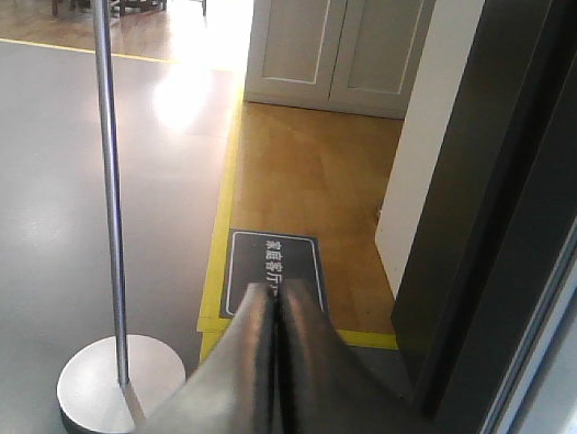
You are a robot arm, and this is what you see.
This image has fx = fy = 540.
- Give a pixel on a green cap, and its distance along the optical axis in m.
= no green cap in view
- Locate the metal pole and estimate the distance from the camera (m).
= (106,163), 0.9 meters
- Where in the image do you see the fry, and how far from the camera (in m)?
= not in view
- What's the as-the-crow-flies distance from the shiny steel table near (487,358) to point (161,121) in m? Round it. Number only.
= not in the image
- If I'm looking through this camera, how far away is point (221,233) in m? Round it. Number only.
= 1.8
